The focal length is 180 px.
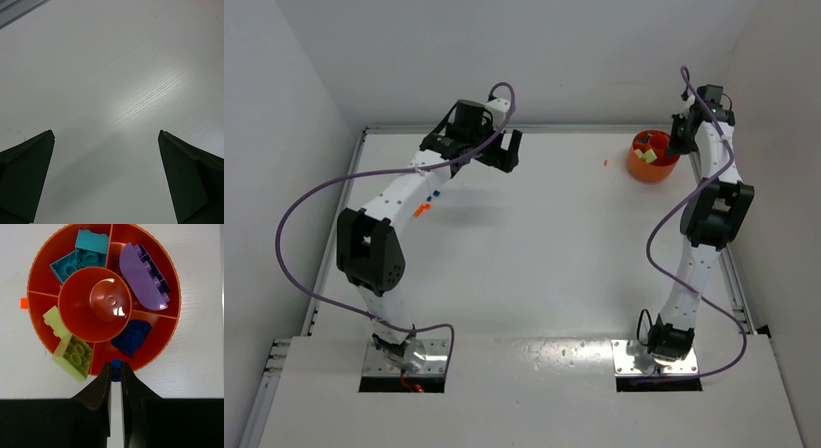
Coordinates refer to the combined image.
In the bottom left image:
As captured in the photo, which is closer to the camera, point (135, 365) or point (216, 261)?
point (135, 365)

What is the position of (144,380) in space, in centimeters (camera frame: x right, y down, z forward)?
(5.0, 6.9, 28.6)

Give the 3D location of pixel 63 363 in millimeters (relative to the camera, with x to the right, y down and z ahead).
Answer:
(-41, 24, 158)

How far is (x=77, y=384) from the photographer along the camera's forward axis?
12.01 inches

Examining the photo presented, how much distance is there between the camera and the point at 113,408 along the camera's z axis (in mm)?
83

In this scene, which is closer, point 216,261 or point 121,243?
point 121,243

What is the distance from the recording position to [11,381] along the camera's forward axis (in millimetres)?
324

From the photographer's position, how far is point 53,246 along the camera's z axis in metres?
0.18

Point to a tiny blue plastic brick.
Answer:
(115, 366)

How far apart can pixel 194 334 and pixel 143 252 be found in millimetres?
143

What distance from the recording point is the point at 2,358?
0.32 meters

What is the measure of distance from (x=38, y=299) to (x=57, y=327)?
0.04 metres

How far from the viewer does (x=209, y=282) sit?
24.0 cm

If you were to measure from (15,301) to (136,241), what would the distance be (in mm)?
210

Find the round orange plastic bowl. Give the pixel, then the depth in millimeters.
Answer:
(84, 319), 187 millimeters

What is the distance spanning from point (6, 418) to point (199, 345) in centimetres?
27.2

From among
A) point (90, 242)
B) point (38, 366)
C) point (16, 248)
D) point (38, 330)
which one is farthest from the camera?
point (38, 366)

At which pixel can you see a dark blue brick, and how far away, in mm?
(130, 338), 211 mm

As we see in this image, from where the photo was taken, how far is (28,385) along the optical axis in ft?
1.05

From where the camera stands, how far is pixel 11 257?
27.4 cm

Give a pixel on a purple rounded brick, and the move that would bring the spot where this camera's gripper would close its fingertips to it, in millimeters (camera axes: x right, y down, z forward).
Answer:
[146, 276], offset (26, -74, 7)
